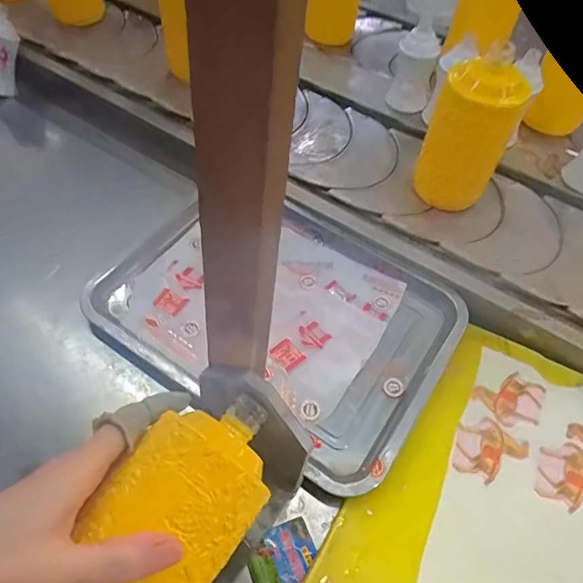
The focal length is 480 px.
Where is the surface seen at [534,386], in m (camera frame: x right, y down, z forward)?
(0.248, 0.097, 0.483)

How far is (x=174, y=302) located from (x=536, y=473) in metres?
0.384

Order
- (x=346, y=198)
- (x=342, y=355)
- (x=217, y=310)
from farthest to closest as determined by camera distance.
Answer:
(x=346, y=198) → (x=342, y=355) → (x=217, y=310)

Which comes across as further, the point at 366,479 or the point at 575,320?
the point at 575,320

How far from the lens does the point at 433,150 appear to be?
0.552 meters

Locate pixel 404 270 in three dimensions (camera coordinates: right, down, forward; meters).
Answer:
(0.131, -0.025, 0.546)

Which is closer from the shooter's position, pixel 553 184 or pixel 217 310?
pixel 217 310

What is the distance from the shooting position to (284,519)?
1.283 feet

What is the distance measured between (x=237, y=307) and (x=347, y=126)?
0.487 metres

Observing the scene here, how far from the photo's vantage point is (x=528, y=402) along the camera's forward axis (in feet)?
1.543

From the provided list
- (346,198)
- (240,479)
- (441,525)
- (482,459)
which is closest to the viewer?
(240,479)

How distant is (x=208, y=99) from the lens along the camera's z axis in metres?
0.201

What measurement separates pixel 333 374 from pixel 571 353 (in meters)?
0.250

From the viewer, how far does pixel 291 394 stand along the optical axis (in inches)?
17.72

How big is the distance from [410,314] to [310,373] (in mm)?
133

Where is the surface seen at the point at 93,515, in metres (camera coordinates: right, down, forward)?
(-0.108, 0.123, 0.262)

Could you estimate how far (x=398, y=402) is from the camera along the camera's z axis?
1.489 ft

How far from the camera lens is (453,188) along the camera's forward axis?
22.94 inches

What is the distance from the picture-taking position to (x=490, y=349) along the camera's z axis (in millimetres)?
496

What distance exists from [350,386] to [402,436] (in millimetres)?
68

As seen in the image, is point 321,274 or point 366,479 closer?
point 366,479

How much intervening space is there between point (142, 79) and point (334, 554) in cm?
89.4

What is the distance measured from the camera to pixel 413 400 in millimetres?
445
